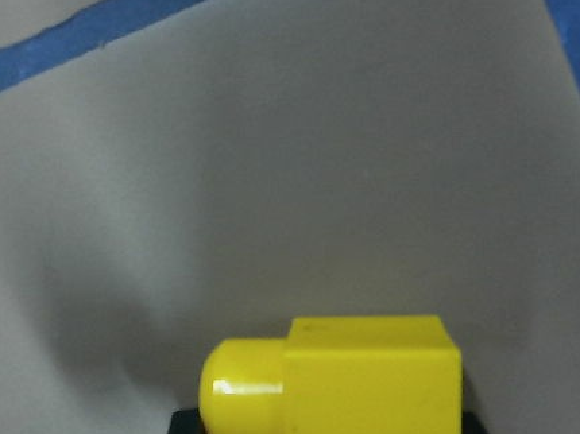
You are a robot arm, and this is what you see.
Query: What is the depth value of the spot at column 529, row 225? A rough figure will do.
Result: around 16cm
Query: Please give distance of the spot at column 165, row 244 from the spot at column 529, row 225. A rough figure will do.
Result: around 10cm
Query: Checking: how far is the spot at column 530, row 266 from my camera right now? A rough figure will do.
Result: around 17cm
